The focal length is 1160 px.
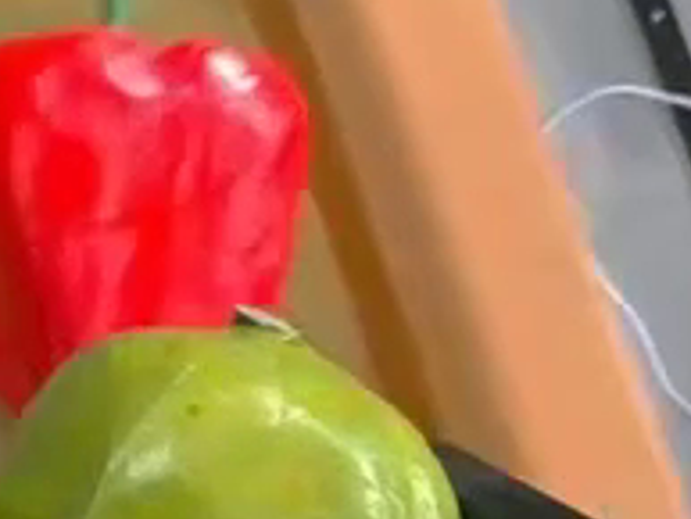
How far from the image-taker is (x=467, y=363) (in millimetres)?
252

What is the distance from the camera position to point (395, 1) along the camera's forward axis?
0.801ft

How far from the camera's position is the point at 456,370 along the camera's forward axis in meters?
0.26

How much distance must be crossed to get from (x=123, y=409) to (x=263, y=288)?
4.72 inches

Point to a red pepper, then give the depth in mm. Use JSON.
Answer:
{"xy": [109, 195], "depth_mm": 182}

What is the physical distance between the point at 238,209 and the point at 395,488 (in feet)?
0.38

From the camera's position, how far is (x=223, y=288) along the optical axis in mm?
196

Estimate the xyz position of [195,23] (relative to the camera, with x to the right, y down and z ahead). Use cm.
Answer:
(-3.5, -5.4, 26.7)

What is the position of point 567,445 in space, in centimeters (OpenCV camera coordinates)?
(4.1, 3.6, 23.5)

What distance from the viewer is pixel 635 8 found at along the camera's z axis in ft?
5.35

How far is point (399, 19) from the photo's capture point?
24.5 cm

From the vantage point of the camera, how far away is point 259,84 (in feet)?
0.65

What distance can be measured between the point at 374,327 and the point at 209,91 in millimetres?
90

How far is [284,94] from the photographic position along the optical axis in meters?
0.20
